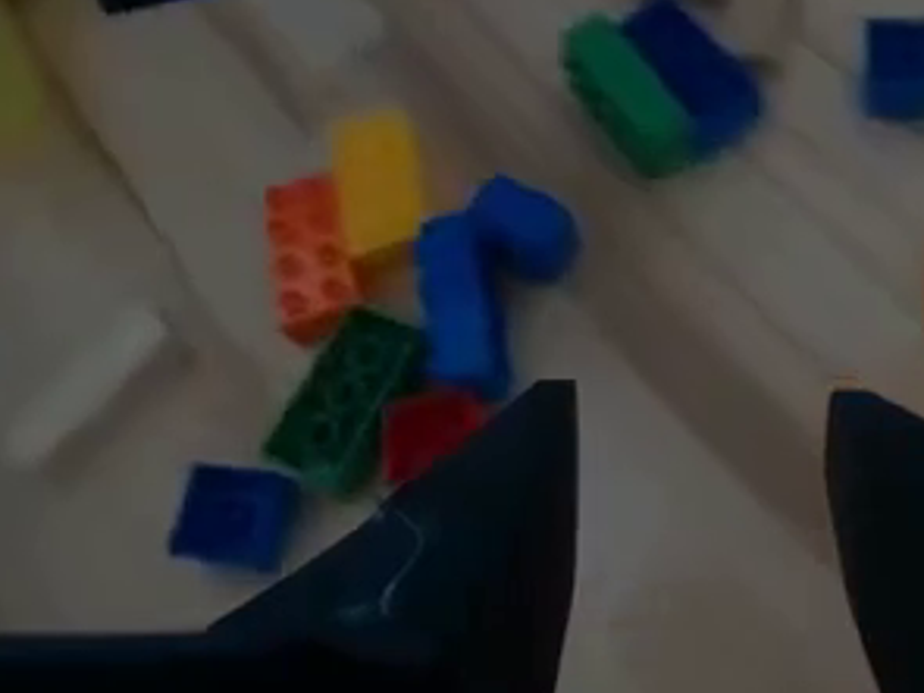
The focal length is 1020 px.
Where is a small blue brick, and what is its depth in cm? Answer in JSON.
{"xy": [709, 79], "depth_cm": 39.2}
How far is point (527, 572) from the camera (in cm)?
7.7
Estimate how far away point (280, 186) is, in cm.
40.7
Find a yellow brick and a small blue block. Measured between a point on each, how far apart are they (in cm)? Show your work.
Yellow brick: pixel (374, 148), depth ~ 41.0 cm
Small blue block: pixel (236, 518), depth ~ 34.4 cm
Offset in the image plane ~ 13.5 cm
Depth offset = 41.0 - 34.4 = 6.6 cm
Total distance = sqrt(offset in the image plane**2 + depth offset**2) = sqrt(13.5**2 + 6.6**2) = 15.0 cm
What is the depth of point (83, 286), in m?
0.426
